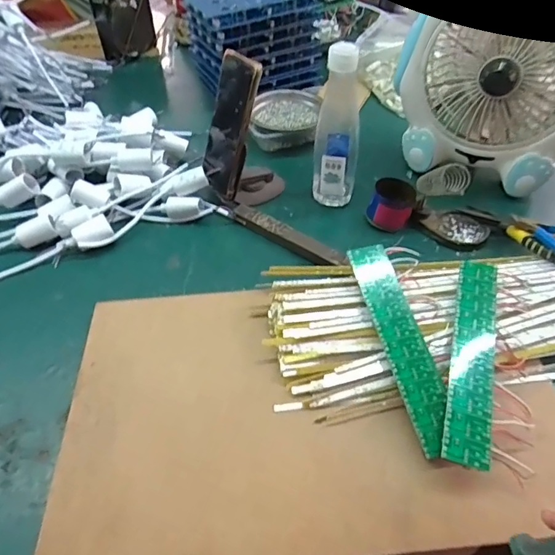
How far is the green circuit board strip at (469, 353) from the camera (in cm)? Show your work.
Edges: (474, 262), (465, 466)
Physical size ≈ 18.1 cm
Size in pixels = √((474 − 465)² + (466 − 262)²) = 204 px
Focal length ≈ 460 px
Distance = focal length × physical size ÷ size in pixels = 460 × 18.1 ÷ 204 = 40.8 cm
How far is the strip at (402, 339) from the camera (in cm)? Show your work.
Edges: (362, 246), (441, 452)
Physical size ≈ 20.2 cm
Size in pixels = √((441 − 362)² + (452 − 246)²) = 221 px
Distance = focal length × physical size ÷ size in pixels = 460 × 20.2 ÷ 221 = 42.0 cm
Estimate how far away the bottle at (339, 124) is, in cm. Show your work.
Edges: (342, 40), (332, 207)
Physical size ≈ 20.0 cm
Size in pixels = √((342 − 332)² + (207 − 40)²) = 167 px
Distance = focal length × physical size ÷ size in pixels = 460 × 20.0 ÷ 167 = 55.1 cm
